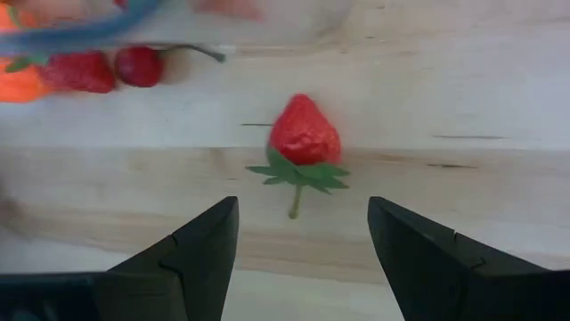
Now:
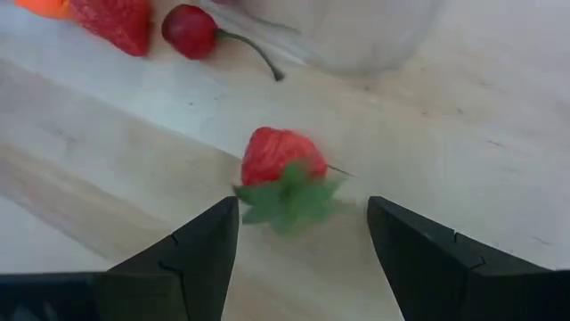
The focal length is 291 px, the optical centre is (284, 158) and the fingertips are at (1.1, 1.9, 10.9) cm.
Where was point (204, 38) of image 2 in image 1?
[151, 69]
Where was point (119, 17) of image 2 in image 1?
[79, 69]
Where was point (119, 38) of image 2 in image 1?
[88, 85]
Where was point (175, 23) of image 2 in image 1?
[123, 67]
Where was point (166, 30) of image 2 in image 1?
[119, 73]
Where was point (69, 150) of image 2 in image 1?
[100, 193]
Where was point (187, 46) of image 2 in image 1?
[141, 80]
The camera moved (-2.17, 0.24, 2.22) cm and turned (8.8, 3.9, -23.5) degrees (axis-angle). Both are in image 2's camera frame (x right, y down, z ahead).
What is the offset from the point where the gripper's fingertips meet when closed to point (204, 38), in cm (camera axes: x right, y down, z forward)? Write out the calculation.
Same point in image 1: (151, 69)
Lens distortion: small
With the camera's turn undone = (151, 69) rotated by (-8.8, -3.9, 23.5) degrees = (171, 65)
Parallax in x = 171 - 204 = -33 px
Pixels from centre = 171 - 284 = -113 px
Depth = (focal length · move right - pixels from centre · move ahead) / parallax = (291 · (-2.17) - (-113) · 2.22) / (-33) = (-631.47 - (-250.86)) / (-33) = -380.61 / (-33) = 11.5 cm
Right of the camera = (x - centre x) · depth / focal length = (204 - 284) · 11.5 / 291 = -3.2 cm
Down from the camera = (y - centre y) · depth / focal length = (38 - 158) · 11.5 / 291 = -4.7 cm
From the fingertips = (right, down, depth) - fingertips = (-3.2, -4.7, 11.5) - (1.1, 1.9, 10.9) = (-4.3, -6.6, 0.6) cm
Would closing now pinch that exact spot? no
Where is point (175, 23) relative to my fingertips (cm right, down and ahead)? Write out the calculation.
Same point in image 1: (123, 67)
Lens distortion: small
With the camera's turn undone = (123, 67) rotated by (-8.8, -3.9, 23.5) degrees = (147, 52)
Parallax in y = 52 - 23 = 29 px
Pixels from centre = 52 - 158 = -106 px
Depth = (focal length · move down - pixels from centre · move ahead) / parallax = (291 · 0.24 - (-106) · 2.22) / 29 = (69.84 - (-235.32)) / 29 = 305.16 / 29 = 10.5 cm
Right of the camera = (x - centre x) · depth / focal length = (175 - 284) · 10.5 / 291 = -3.9 cm
Down from the camera = (y - centre y) · depth / focal length = (23 - 158) · 10.5 / 291 = -4.9 cm
From the fingertips = (right, down, depth) - fingertips = (-3.9, -4.9, 10.5) - (1.1, 1.9, 10.9) = (-5.0, -6.8, -0.4) cm
Would closing now pinch that exact spot? no
